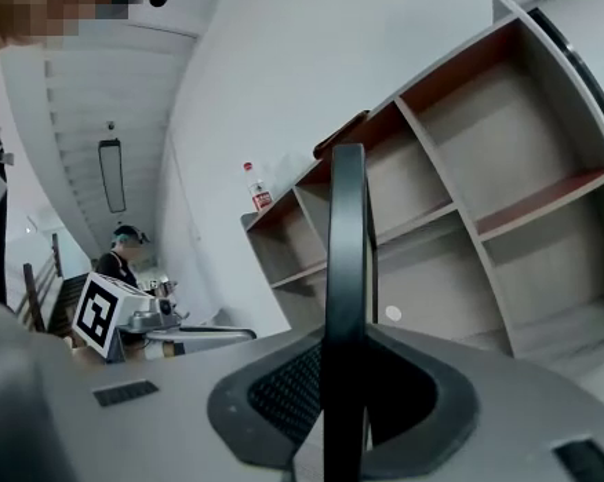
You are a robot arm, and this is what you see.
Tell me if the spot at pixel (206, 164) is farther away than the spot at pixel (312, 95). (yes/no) Yes
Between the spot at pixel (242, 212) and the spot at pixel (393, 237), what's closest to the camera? The spot at pixel (393, 237)
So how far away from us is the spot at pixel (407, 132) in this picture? About 398 mm
